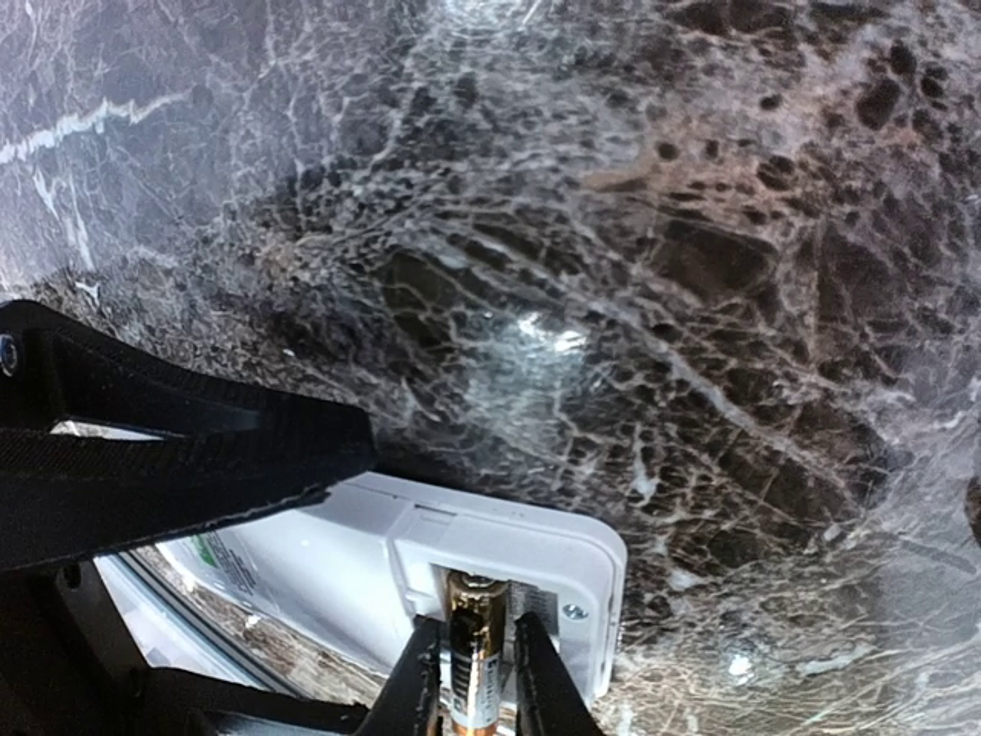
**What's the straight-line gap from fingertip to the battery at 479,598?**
About 2.0 cm straight-line.

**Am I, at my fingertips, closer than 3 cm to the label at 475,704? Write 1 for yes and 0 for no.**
1

